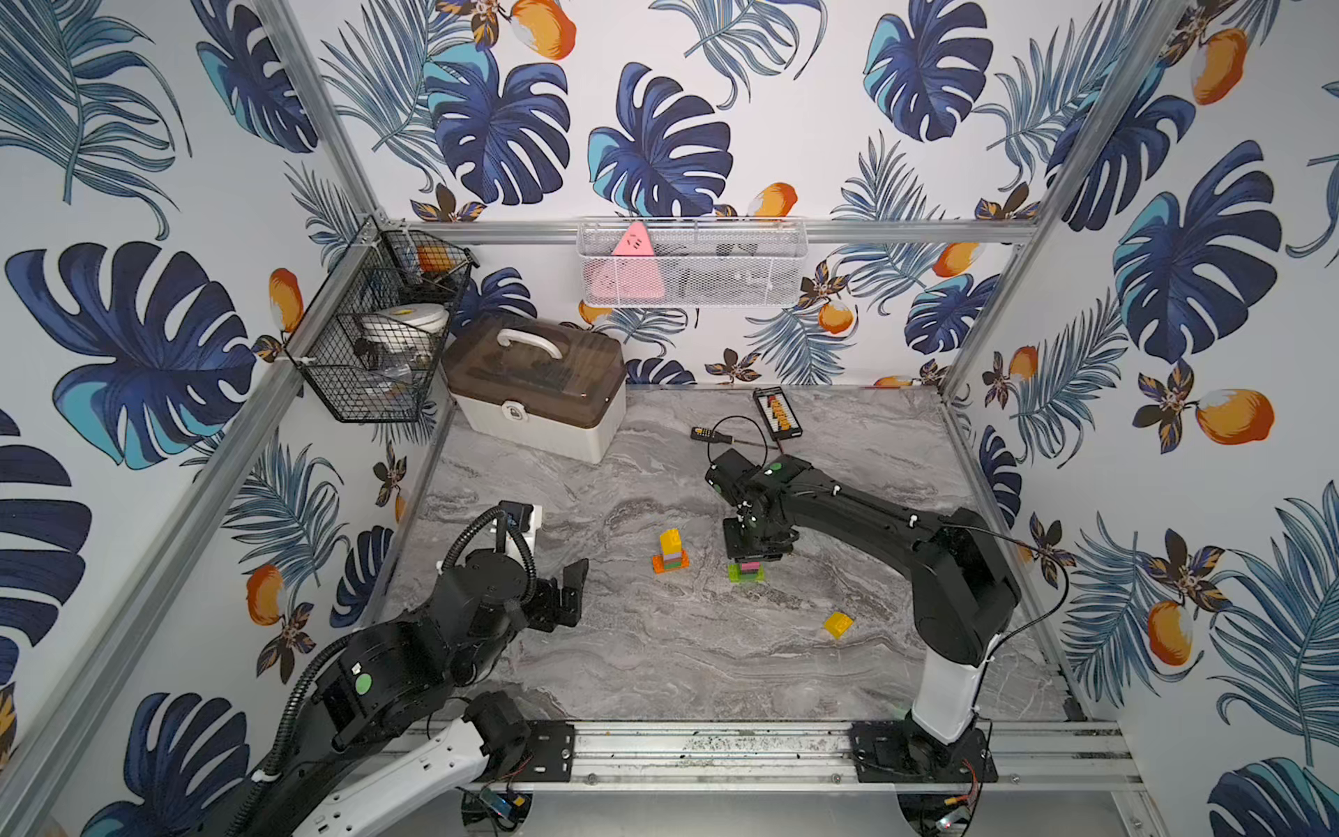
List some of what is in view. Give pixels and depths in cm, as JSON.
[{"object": "orange flat lego plate", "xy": [658, 565], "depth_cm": 94.1}, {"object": "white box brown lid", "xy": [546, 383], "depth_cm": 99.5}, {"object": "black board yellow connectors", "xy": [777, 410], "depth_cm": 117.0}, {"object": "white object in basket", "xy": [409, 326], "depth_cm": 81.1}, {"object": "pink triangle card", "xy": [630, 274], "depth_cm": 88.4}, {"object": "black wire basket", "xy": [372, 334], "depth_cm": 81.5}]
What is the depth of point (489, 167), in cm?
87.4
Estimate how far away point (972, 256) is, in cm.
99.9
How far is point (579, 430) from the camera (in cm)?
98.8
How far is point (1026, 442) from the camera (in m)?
1.00
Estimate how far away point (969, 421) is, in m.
1.20
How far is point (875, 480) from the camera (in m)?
1.07
